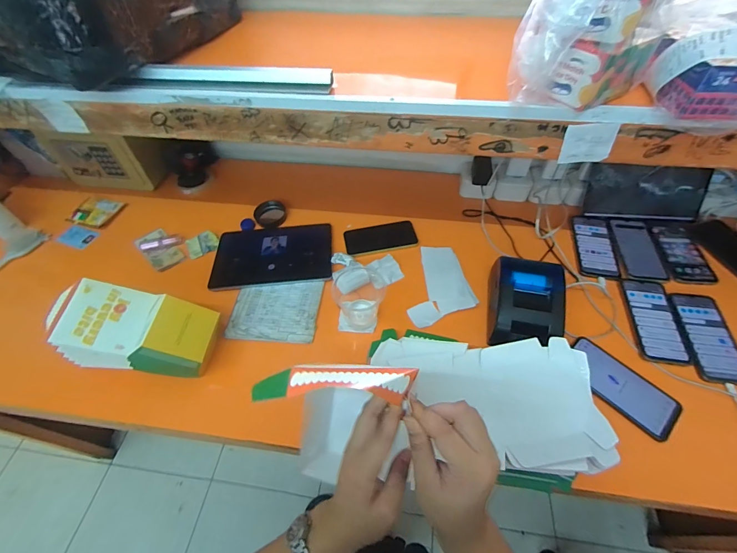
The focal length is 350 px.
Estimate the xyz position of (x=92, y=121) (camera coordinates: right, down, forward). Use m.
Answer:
(-0.423, -0.238, 0.531)

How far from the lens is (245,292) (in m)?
0.688

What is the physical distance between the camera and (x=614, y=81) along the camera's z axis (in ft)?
1.284

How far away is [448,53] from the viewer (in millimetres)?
689

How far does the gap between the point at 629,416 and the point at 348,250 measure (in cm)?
56.0

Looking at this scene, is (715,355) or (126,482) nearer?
(715,355)

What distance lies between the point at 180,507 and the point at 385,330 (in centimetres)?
112.5

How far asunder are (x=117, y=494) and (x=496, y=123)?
1.628 m

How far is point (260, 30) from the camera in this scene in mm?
625

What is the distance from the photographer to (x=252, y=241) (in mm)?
764

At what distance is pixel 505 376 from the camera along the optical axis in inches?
21.43

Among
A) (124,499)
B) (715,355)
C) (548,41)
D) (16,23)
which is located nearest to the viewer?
(548,41)

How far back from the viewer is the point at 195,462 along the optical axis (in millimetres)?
1257

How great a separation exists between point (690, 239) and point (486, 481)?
2.610 ft

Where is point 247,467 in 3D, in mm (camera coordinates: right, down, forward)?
(-436, 689, 1251)

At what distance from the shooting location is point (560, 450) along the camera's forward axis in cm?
47.4

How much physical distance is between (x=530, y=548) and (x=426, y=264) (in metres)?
1.006

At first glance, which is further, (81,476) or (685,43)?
(81,476)

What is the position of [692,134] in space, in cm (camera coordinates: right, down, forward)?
(39.0, -17.1, 41.7)

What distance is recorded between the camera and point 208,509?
1184mm

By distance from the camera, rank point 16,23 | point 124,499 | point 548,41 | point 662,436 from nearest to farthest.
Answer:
point 548,41 → point 16,23 → point 662,436 → point 124,499

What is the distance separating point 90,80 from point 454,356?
0.642m
